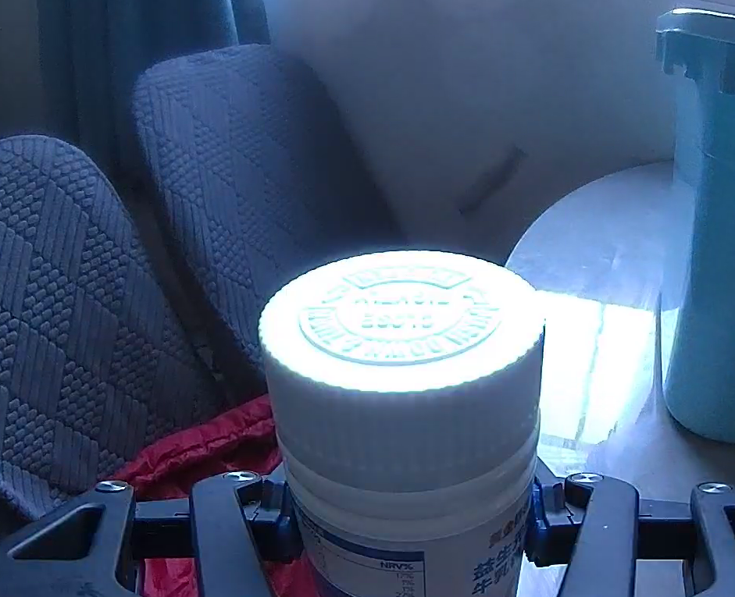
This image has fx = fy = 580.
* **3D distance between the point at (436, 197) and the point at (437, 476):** 31.9 inches
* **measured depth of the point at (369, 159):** 34.8 inches
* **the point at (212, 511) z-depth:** 3.6 inches
